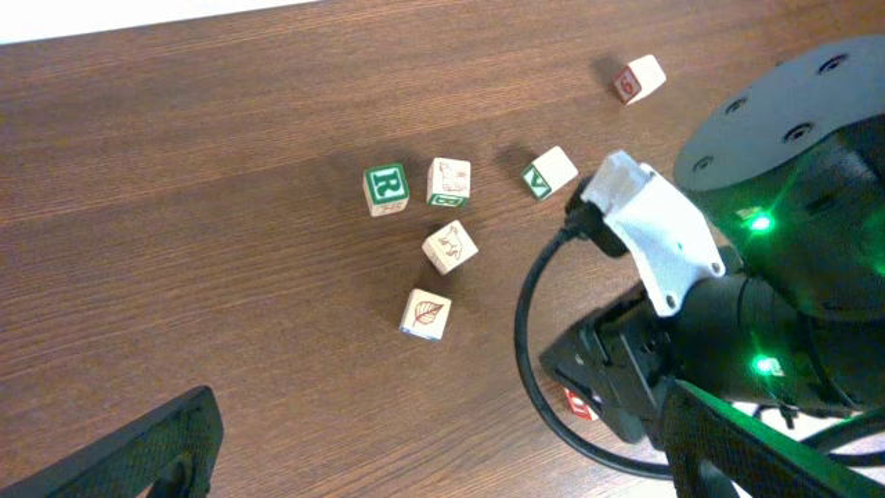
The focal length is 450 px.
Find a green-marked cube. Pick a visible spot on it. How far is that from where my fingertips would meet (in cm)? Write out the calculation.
Where the fingertips would meet: at (439, 409), depth ≈ 9.5 cm
Green-marked cube: at (385, 186), depth ≈ 34.8 cm
Forward = object depth − fingertip depth = 34.8 − 9.5 = 25.3 cm
Right of the fingertips ≈ -4.4 cm
Down from the fingertips ≈ -8.3 cm
Straight-line distance = √(forward² + right² + down²) = √(25.3² + (-4.4)² + (-8.3)²) = 27.0 cm
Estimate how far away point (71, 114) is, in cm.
34.4
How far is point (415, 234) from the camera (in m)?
0.377
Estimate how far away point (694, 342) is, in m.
0.197
